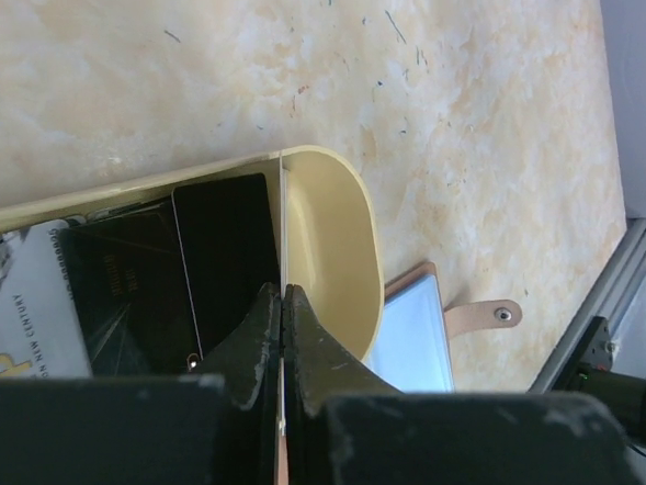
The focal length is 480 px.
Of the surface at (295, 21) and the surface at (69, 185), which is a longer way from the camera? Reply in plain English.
I think the surface at (295, 21).
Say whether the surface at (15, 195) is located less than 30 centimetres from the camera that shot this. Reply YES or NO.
YES
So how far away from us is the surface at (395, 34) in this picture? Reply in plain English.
The camera is 28.7 centimetres from the surface at (395, 34).
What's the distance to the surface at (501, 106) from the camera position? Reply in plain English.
Roughly 38.6 centimetres.
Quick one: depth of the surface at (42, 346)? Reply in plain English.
I'd say 14.6 centimetres.
